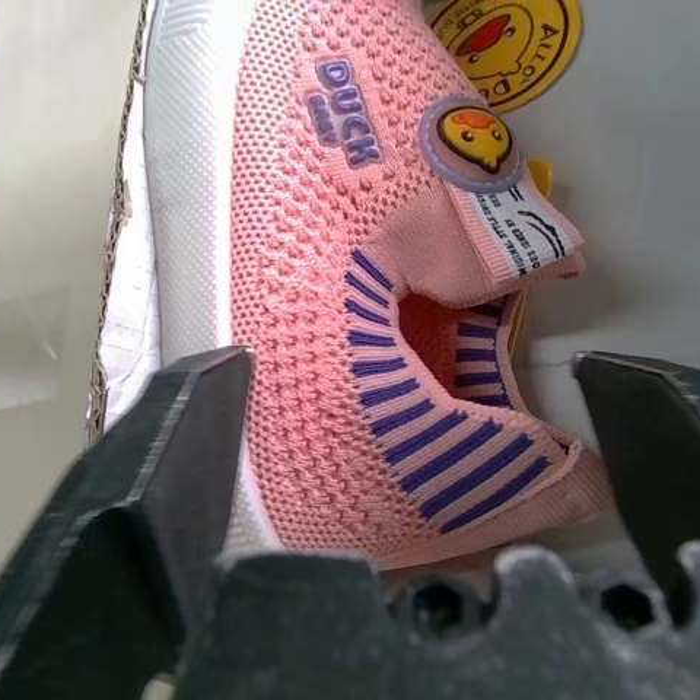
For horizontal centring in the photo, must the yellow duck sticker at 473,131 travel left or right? left
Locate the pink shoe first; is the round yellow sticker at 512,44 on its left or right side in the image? right
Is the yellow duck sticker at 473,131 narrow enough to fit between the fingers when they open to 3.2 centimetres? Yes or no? yes
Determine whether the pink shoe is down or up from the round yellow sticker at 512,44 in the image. down
